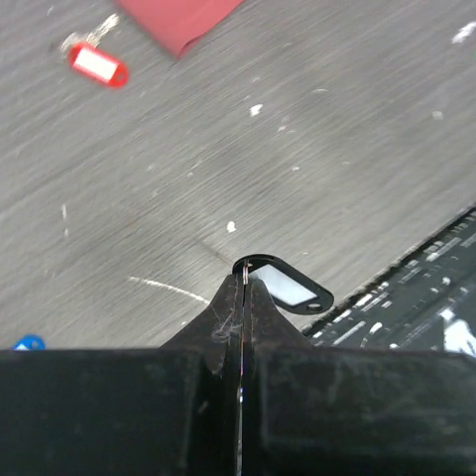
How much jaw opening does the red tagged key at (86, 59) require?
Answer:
2.2 centimetres
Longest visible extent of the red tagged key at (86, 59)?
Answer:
4.9 centimetres
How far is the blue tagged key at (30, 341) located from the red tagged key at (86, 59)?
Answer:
23.2 centimetres
